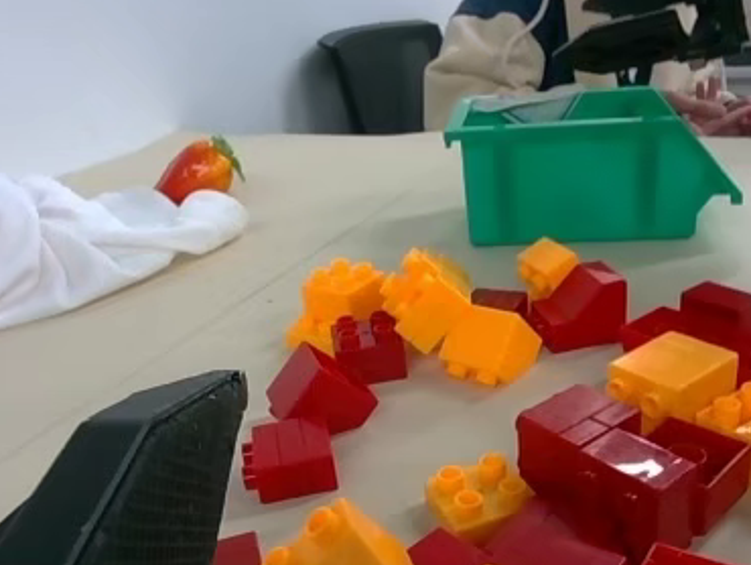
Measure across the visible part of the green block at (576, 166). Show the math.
Actual size ≈ 14.7 cm
Edge pixels: (465, 173), (712, 159)
Apparent size = √((712 - 465)² + (173 - 159)²) = 247 px
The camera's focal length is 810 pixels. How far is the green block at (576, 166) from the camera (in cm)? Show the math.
Distance from the camera = focal length · actual size / apparent size = 810 · 14.7 / 247 = 48.2 cm
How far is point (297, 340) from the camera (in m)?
0.395
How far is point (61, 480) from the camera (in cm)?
6.9
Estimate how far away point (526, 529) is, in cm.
21.8
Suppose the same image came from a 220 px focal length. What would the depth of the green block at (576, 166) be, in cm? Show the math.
Distance from the camera = focal length · actual size / apparent size = 220 · 14.7 / 247 = 13.1 cm
